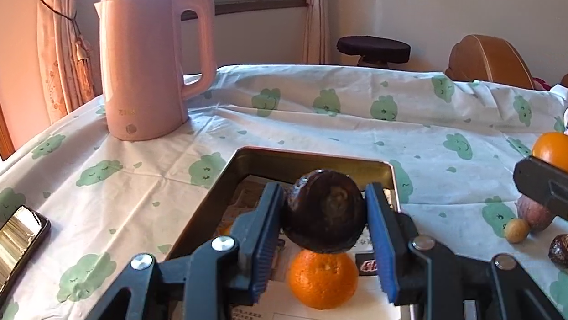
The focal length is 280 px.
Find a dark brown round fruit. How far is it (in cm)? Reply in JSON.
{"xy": [325, 211], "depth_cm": 10.5}
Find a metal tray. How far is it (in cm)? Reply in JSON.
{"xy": [304, 159], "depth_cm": 26.1}
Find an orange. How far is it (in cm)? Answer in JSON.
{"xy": [323, 280], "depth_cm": 14.8}
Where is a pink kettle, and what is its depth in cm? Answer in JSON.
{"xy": [153, 59], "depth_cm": 31.8}
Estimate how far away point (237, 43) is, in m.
1.563
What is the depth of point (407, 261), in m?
0.072
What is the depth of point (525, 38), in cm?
196.4
